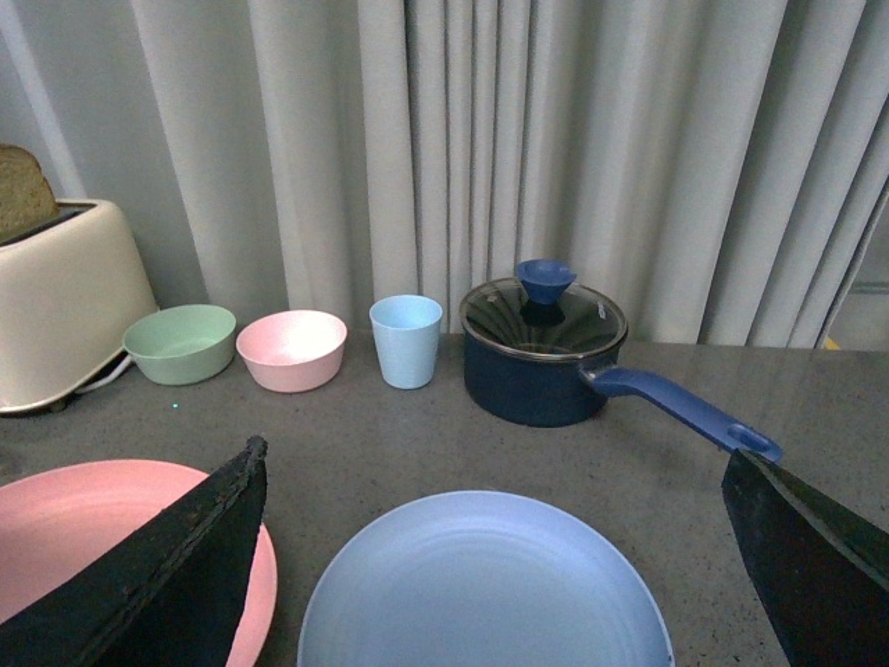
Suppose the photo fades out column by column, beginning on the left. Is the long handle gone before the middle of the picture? no
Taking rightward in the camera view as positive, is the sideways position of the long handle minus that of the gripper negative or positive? positive
